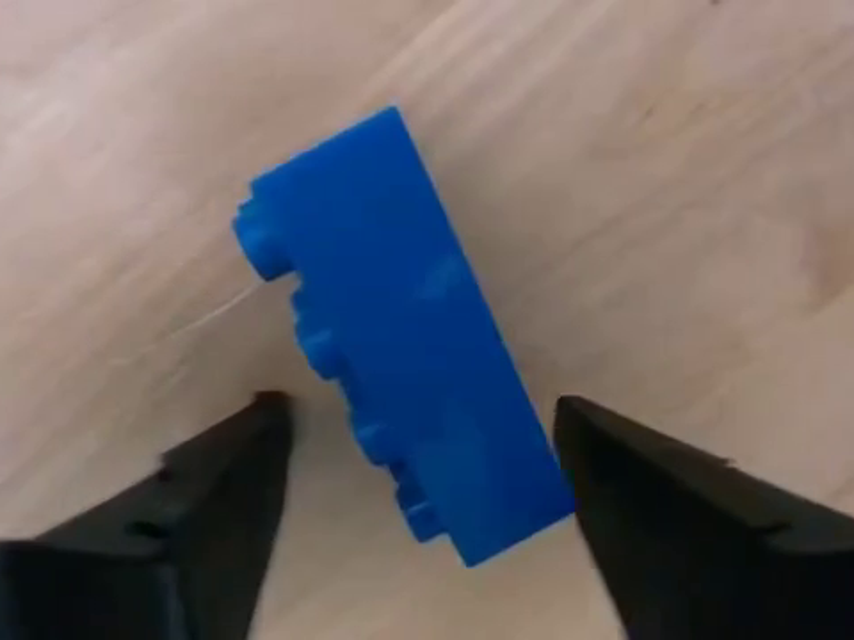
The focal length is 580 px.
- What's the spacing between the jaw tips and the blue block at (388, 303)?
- ~0.042 meters
